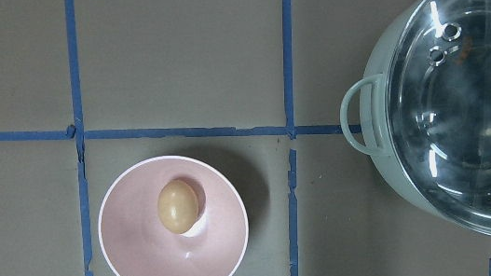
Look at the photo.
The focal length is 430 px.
To tow the bowl at [166, 266] closer to the centre of the photo, which side of it should the rope be tied to, left or right?
[A] left
[B] right

[B] right

If someone accidentally deleted half the image and the part of the bowl at [166, 266] vanished, which half went, right or left?
[A] right
[B] left

[B] left

